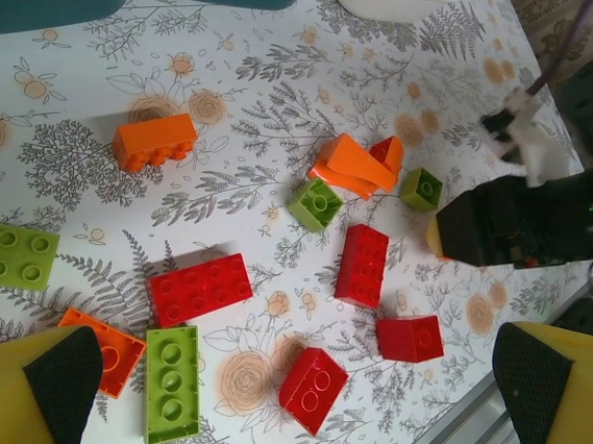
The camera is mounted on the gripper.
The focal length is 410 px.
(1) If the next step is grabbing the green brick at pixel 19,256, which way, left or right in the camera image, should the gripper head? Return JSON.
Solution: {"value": "left"}
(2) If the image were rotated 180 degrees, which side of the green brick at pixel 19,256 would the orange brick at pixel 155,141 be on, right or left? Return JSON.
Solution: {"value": "left"}
